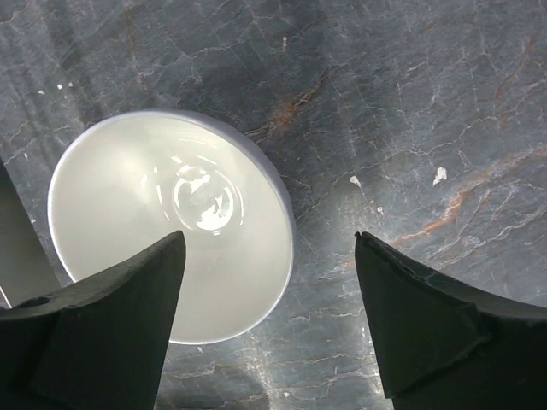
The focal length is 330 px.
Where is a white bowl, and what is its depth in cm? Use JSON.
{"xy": [145, 175], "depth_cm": 18.8}
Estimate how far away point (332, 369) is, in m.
0.253
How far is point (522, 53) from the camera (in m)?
0.164
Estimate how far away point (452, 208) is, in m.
0.196
